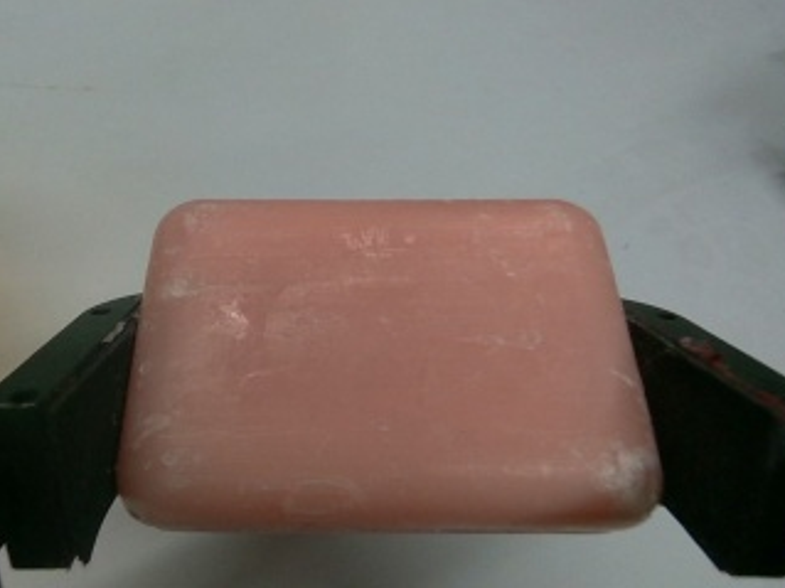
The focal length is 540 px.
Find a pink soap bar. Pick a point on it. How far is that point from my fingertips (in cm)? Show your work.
Where the fingertips would meet: at (365, 328), depth ≈ 11.4 cm
Pink soap bar: at (387, 385), depth ≈ 6.6 cm
Forward = object depth − fingertip depth = 6.6 − 11.4 = -4.8 cm
Right of the fingertips ≈ -0.1 cm
Down from the fingertips ≈ 0.4 cm
Distance = √(forward² + right² + down²) = √((-4.8)² + (-0.1)² + 0.4²) = 4.8 cm
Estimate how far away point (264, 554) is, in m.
0.136
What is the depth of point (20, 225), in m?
0.176
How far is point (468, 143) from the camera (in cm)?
21.4
